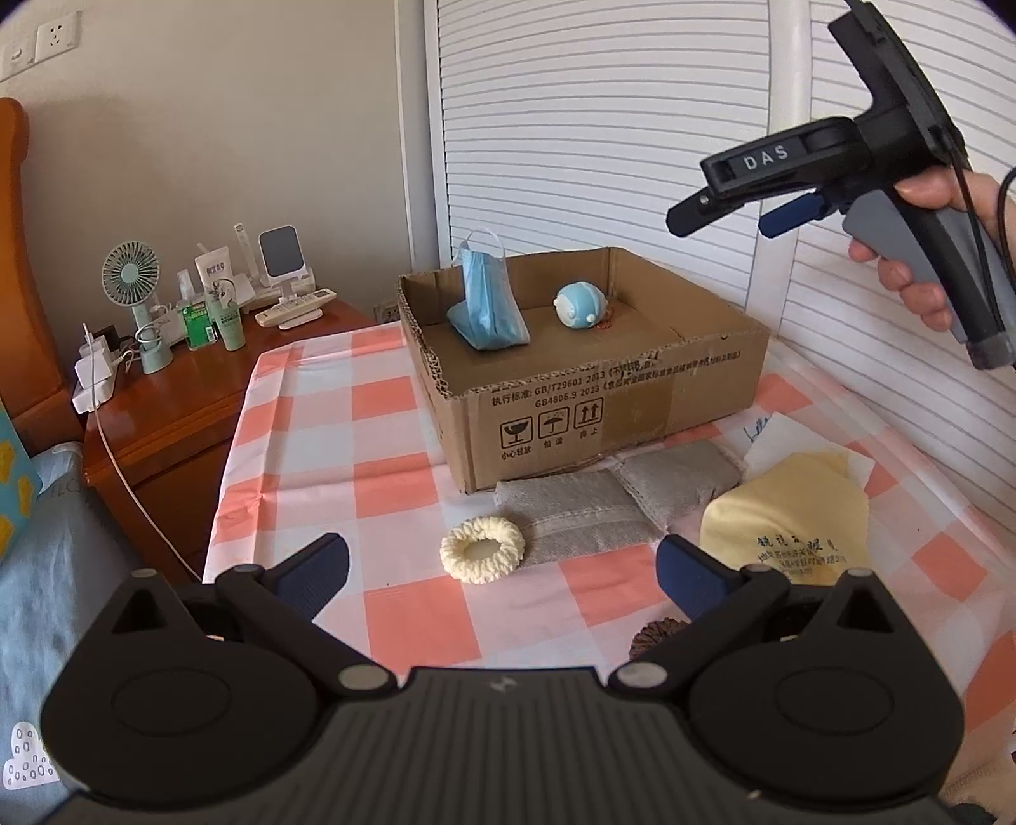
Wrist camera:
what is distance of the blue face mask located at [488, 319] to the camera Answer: 40.2 centimetres
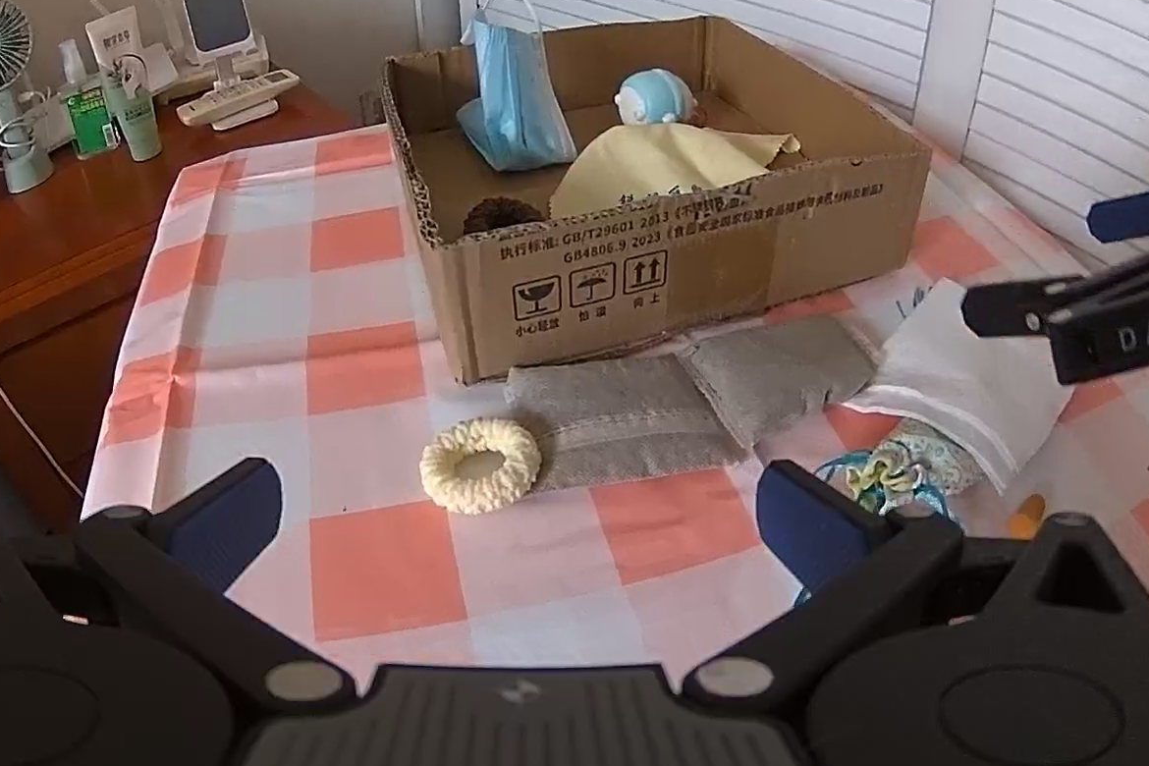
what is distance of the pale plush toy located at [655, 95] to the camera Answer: 44.6 centimetres
